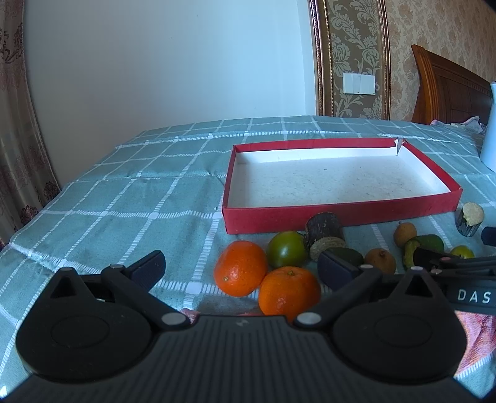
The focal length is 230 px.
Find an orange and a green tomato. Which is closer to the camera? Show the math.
Orange: pixel (240, 269), depth ≈ 15.4 cm
Green tomato: pixel (286, 249), depth ≈ 17.7 cm
Depths: 15.4 < 17.7
Answer: orange
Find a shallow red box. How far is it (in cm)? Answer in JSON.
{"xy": [278, 183], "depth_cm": 31.4}
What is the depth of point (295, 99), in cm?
88.1
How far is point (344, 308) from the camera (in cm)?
6.6
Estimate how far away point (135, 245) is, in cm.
23.3
